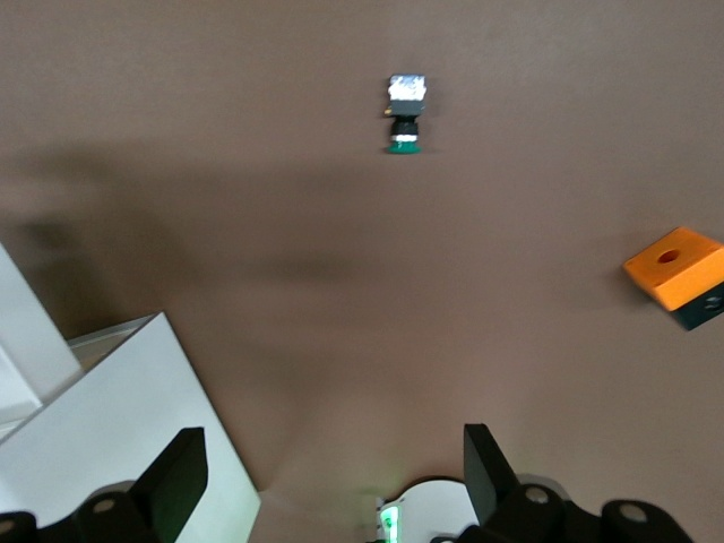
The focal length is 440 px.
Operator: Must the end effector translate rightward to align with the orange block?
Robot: Yes.
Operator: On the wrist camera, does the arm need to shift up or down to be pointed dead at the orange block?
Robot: Up.
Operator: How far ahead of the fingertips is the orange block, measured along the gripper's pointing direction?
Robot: 27.4cm.
